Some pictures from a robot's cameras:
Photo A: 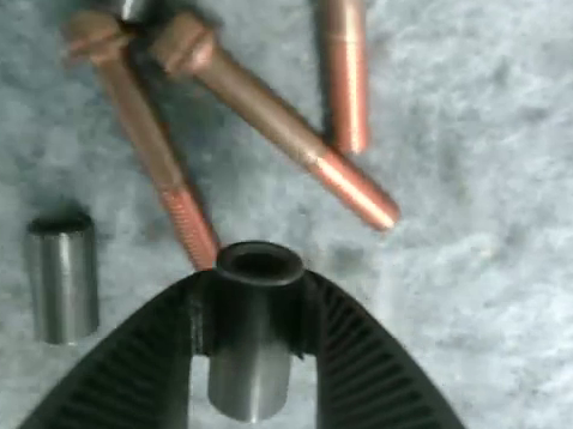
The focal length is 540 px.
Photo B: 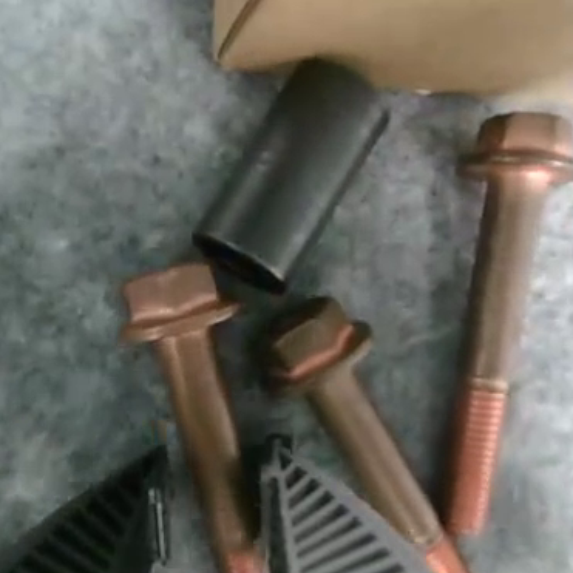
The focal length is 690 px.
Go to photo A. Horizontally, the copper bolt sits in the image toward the left.
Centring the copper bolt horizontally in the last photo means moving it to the right.
